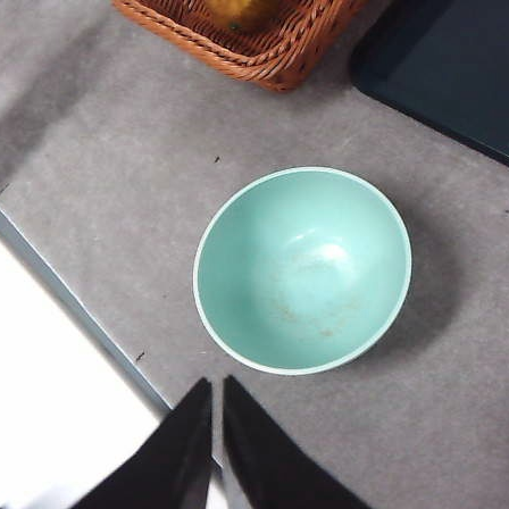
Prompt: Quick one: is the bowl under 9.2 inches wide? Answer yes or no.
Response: yes

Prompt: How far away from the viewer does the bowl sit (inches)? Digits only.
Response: 13.1

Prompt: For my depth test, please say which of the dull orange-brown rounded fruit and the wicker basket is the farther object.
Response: dull orange-brown rounded fruit

